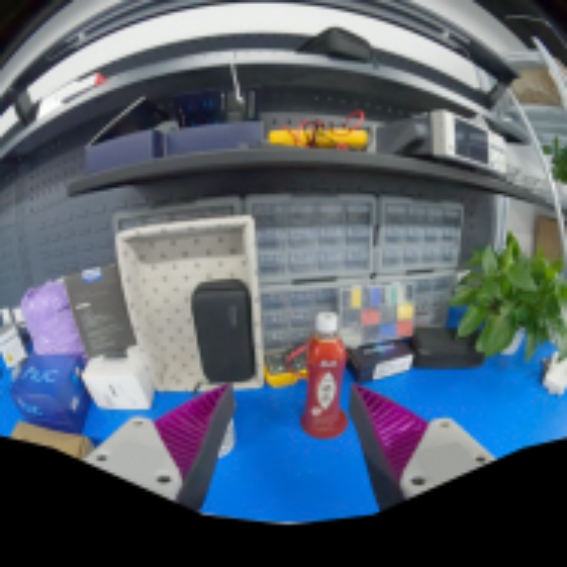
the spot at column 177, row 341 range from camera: 56 centimeters
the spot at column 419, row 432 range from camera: 8 centimeters
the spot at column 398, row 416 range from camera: 10 centimeters
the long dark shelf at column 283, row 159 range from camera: 36 centimeters
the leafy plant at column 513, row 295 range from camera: 44 centimeters
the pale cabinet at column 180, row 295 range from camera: 53 centimeters
